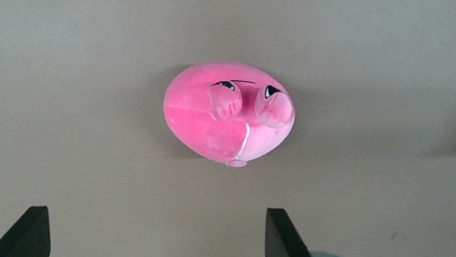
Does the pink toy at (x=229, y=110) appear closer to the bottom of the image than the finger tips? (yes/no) no
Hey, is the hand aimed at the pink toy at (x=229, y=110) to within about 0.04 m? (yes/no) no
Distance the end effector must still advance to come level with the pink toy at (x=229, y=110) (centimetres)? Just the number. 27.9
